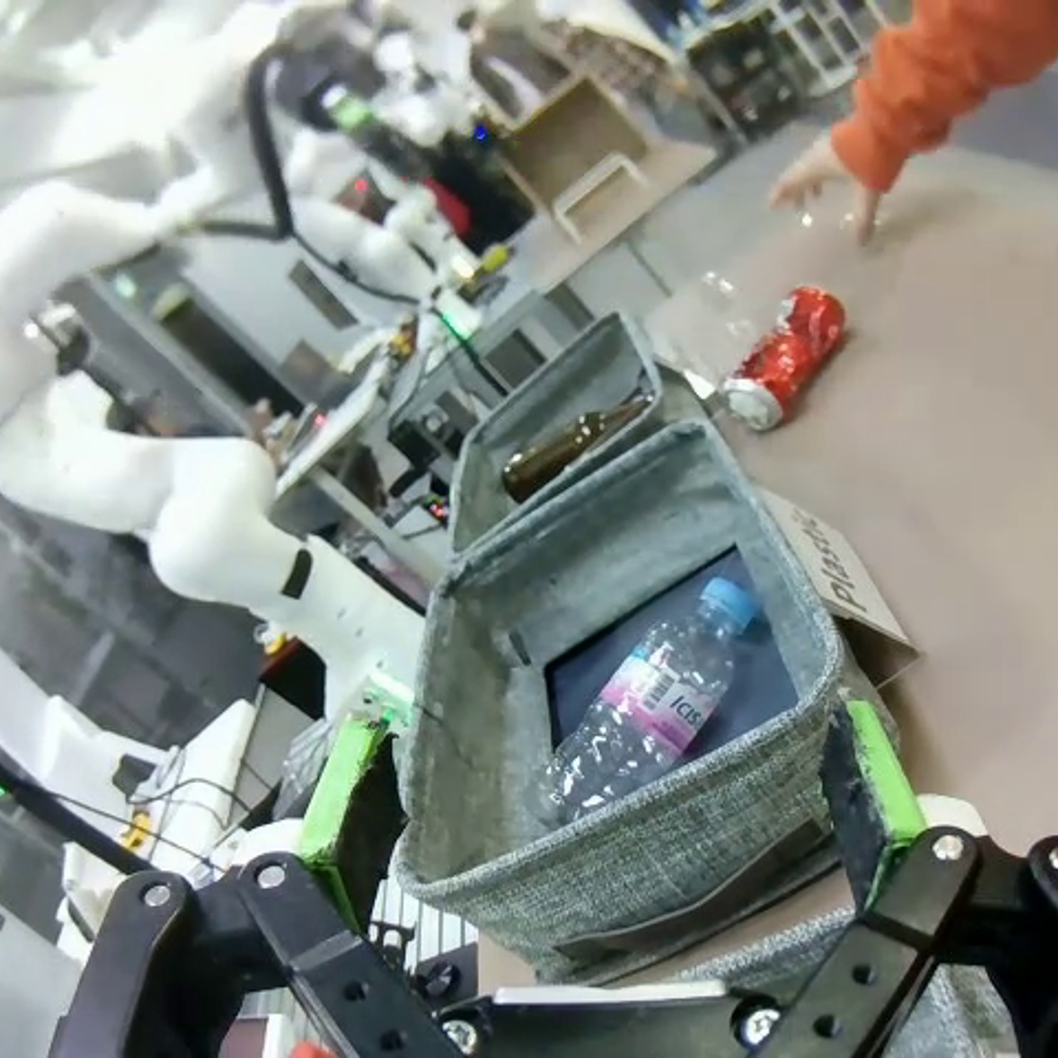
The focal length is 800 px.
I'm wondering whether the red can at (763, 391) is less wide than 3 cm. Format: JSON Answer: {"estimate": false}
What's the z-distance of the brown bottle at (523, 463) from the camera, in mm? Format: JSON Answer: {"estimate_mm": 763}
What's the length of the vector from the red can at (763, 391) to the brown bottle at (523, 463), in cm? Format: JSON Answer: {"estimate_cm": 27.2}
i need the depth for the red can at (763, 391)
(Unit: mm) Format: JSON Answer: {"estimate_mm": 573}
